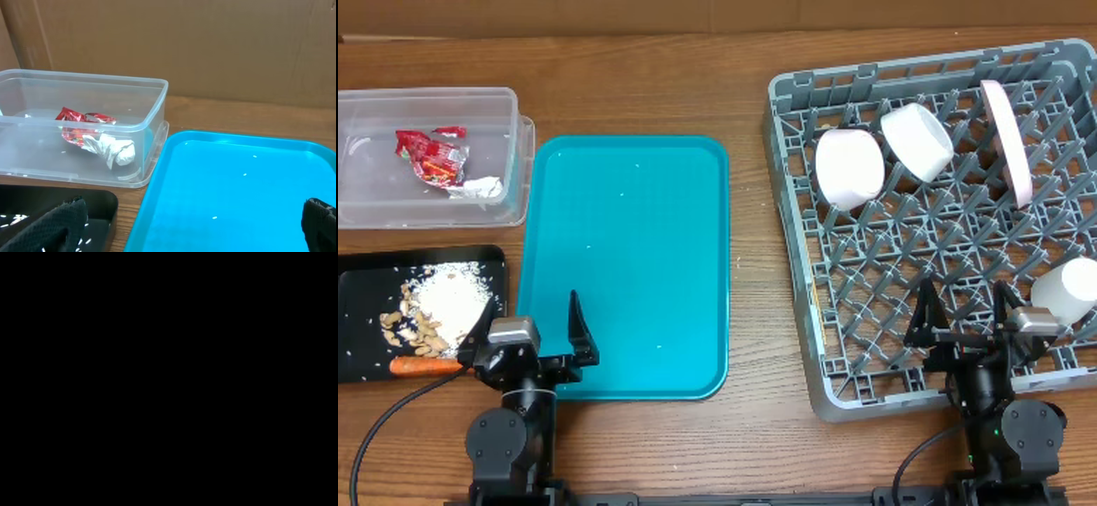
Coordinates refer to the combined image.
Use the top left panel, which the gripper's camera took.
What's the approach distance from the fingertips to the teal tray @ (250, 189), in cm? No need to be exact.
About 19 cm.
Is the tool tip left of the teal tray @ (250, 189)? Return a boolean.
True
